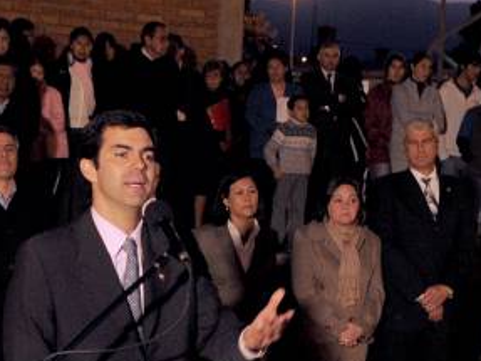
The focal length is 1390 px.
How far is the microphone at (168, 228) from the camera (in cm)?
397.1
